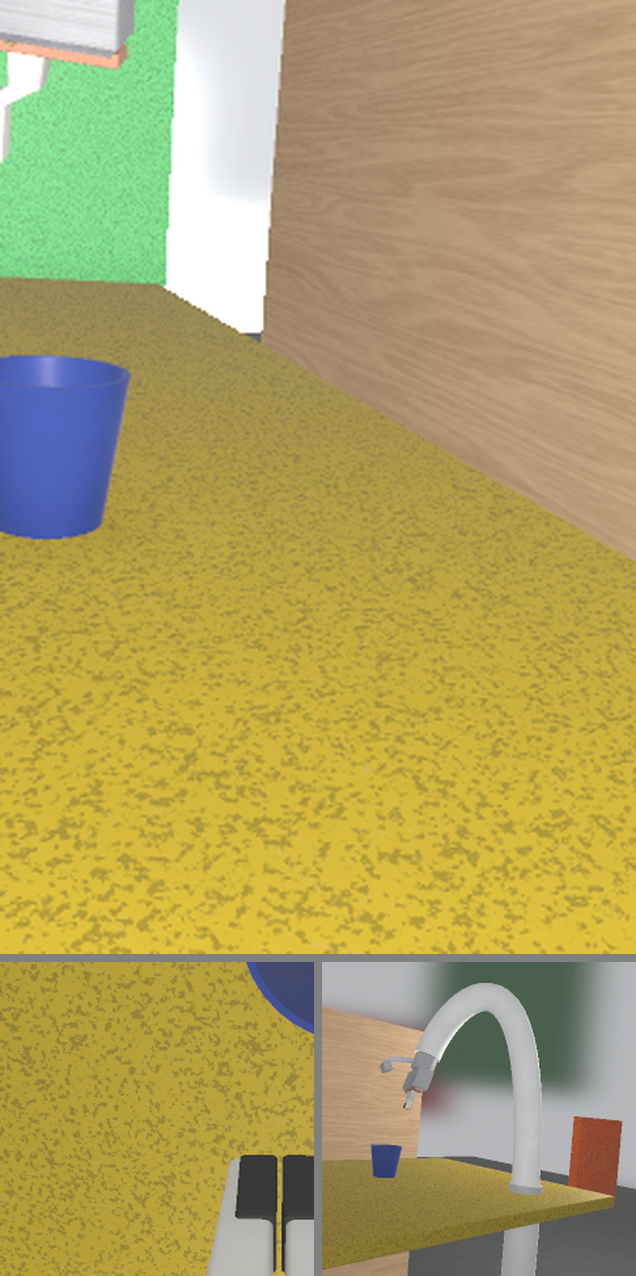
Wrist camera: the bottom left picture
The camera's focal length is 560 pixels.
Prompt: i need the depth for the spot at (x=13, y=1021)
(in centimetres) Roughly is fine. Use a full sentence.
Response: The camera sees the spot at (x=13, y=1021) at a depth of 33 cm.

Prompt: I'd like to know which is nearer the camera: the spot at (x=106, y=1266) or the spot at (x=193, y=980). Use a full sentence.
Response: Of the spot at (x=106, y=1266) and the spot at (x=193, y=980), the shallower in depth is the spot at (x=193, y=980).

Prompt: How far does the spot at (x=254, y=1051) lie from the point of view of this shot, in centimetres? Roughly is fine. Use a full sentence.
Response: Along the camera's viewing axis, the spot at (x=254, y=1051) is 29 cm out.

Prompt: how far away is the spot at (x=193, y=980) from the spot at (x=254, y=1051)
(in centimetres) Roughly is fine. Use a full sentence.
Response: Taking depth into account, the spot at (x=254, y=1051) and the spot at (x=193, y=980) are 5 cm apart.

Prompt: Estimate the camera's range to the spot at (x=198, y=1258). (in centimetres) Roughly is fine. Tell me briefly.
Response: The depth at the spot at (x=198, y=1258) is 36 cm.

